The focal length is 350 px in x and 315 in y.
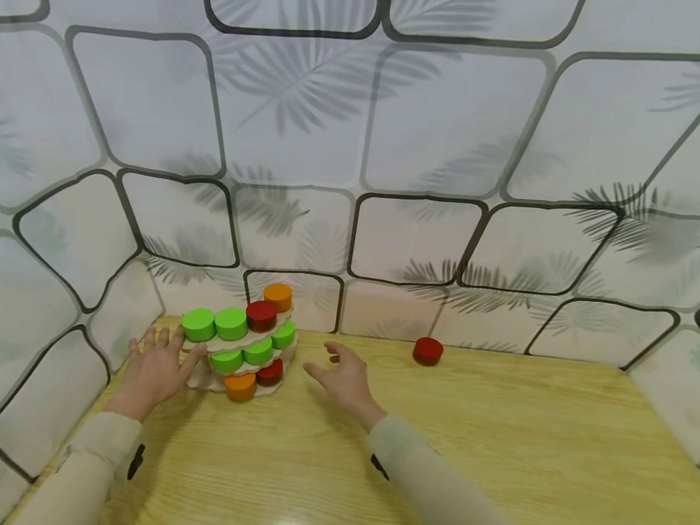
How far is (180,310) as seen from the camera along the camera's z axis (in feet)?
2.361

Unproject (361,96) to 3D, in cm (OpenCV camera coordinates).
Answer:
(1.2, -22.2, 42.6)

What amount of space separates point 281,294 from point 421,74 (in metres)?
0.435

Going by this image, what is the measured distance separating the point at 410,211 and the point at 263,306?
30.0cm

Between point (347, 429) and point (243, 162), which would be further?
point (347, 429)

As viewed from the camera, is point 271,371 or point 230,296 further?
point 230,296

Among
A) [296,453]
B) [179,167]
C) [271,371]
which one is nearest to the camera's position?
[179,167]

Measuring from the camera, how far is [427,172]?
1.635 feet

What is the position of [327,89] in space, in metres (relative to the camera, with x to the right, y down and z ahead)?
(-0.028, -0.234, 0.424)

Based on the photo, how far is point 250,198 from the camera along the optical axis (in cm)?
52.9

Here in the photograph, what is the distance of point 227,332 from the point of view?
566mm

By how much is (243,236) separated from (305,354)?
0.290 m

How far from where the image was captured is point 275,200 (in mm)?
536

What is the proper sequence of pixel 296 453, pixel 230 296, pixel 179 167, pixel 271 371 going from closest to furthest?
pixel 179 167 < pixel 296 453 < pixel 271 371 < pixel 230 296

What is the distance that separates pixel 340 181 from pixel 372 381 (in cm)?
40.7

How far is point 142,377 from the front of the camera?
0.459m

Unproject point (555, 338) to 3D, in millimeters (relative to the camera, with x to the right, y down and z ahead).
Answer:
(401, 167, 743)

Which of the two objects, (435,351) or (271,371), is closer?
(271,371)

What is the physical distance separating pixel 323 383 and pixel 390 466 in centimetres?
15.6

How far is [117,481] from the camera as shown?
369 millimetres

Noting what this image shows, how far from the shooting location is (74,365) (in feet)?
1.600

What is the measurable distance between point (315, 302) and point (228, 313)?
0.186 metres

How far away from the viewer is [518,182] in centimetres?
50.1
